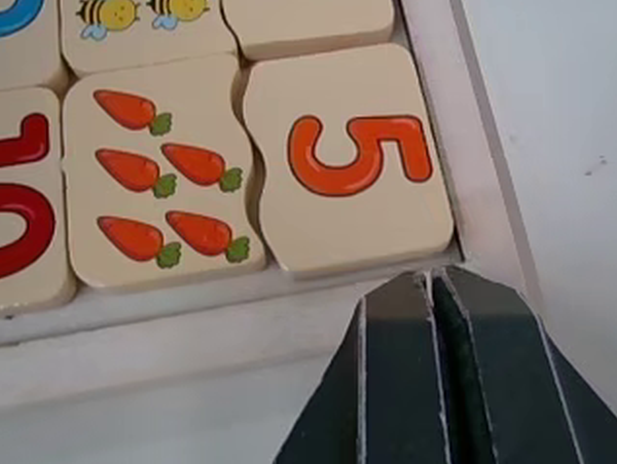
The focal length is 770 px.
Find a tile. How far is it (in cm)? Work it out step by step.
Pixel: (353, 197)
Opposite edges: (264, 172), (434, 147)
Size in the image = sqrt((434 - 264)**2 + (172 - 147)**2) = 172 px
Physical size ~ 2.6 cm
Depth = focal length * physical size / size in the image = 770 * 2.6 / 172 = 11.6 cm
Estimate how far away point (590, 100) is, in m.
0.125
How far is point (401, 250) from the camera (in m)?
0.114
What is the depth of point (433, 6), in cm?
13.0
